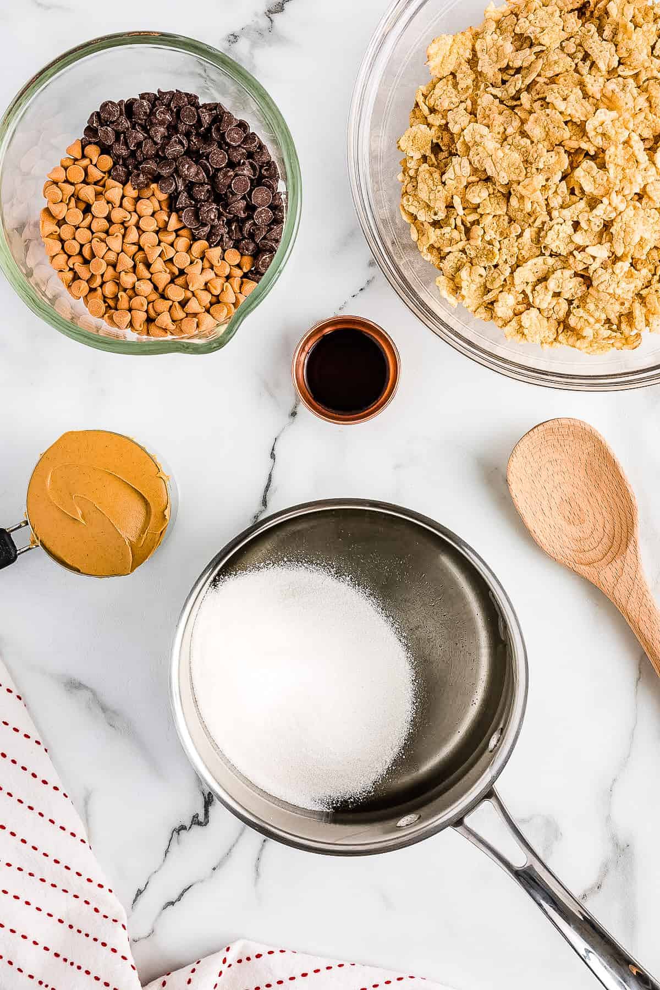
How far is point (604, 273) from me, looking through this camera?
18.7 in
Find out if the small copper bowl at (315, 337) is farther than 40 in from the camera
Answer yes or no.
No
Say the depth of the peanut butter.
20.8 in
